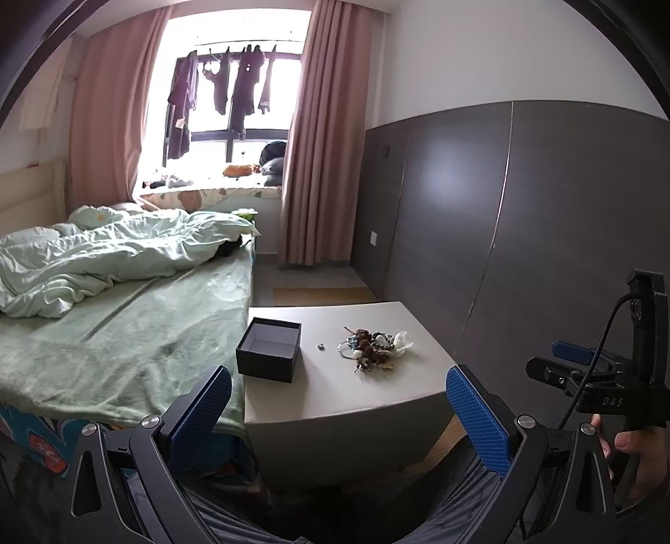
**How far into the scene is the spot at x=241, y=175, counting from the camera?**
Depth: 219.1 cm.

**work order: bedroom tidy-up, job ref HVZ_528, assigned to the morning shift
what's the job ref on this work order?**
the job ref is HVZ_528.

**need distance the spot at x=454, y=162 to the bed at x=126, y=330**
About 125.9 cm apart.

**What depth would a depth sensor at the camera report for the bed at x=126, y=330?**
46.2 cm, roughly.

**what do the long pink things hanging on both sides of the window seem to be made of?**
some kind of fabric

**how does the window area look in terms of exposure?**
it's overexposed, with the view outside washed out to bright white.

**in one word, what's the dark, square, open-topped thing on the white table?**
box

